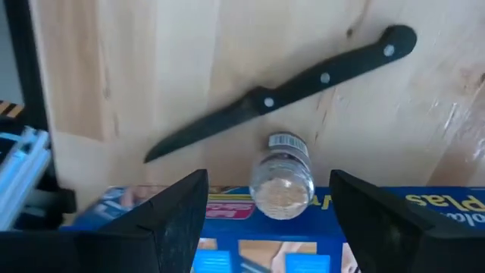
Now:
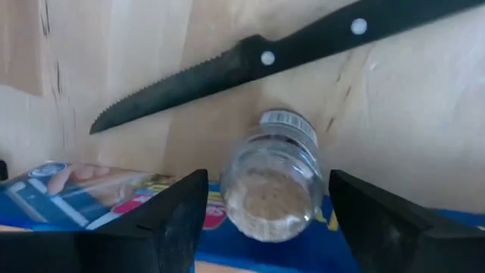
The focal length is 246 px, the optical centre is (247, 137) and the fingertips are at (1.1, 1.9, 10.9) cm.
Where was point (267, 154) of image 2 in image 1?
[277, 167]
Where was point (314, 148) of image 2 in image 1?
[305, 158]
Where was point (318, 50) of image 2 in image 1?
[301, 94]
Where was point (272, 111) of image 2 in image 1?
[275, 135]
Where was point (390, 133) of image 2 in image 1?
[357, 139]
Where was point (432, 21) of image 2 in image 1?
[370, 70]
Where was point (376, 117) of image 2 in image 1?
[345, 130]
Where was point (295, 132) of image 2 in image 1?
[292, 150]
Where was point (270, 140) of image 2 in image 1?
[277, 158]
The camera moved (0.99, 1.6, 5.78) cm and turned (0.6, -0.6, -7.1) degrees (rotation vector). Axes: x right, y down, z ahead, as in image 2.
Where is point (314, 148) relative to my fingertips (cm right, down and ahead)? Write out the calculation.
Match in image 1: (305, 158)
Lens distortion: small
Corrected for the turn = (305, 158) rotated by (-0.6, 0.6, 7.1) degrees = (305, 168)
Disparity in y = 168 − 148 = 20 px
Pixels from centre = 168 − 137 = 31 px
Depth = (focal length × move down − pixels from centre × move ahead) ÷ disparity = (246 × 1.6 − 31 × 5.78) ÷ 20 = (393.6 − 179.18) ÷ 20 = 214.42 ÷ 20 = 10.7 cm
Right of the camera = (x − centre x) × depth ÷ focal length = (314 − 247) × 10.7 ÷ 246 = 2.9 cm
Down from the camera = (y − centre y) × depth ÷ focal length = (148 − 137) × 10.7 ÷ 246 = 0.5 cm
Offset = (right, down, depth) − fingertips = (2.9, 0.5, 10.7) − (1.1, 1.9, 10.9) = (1.8, -1.4, -0.2) cm
Between the fingers? maybe
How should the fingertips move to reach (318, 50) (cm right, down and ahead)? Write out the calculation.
Match in image 1: (301, 94)
Lens distortion: small
Corrected for the turn = (301, 94) rotated by (-0.6, 0.6, 7.1) degrees = (308, 104)
Disparity in y = 104 − 50 = 54 px
Pixels from centre = 104 − 137 = -33 px
Depth = (focal length × move down − pixels from centre × move ahead) ÷ disparity = (246 × 1.6 − (-33) × 5.78) ÷ 54 = (393.6 − (-190.74)) ÷ 54 = 584.34 ÷ 54 = 10.8 cm
Right of the camera = (x − centre x) × depth ÷ focal length = (318 − 247) × 10.8 ÷ 246 = 3.1 cm
Down from the camera = (y − centre y) × depth ÷ focal length = (50 − 137) × 10.8 ÷ 246 = -3.8 cm
Offset = (right, down, depth) − fingertips = (3.1, -3.8, 10.8) − (1.1, 1.9, 10.9) = (2.0, -5.7, -0.1) cm
Between the fingers? no
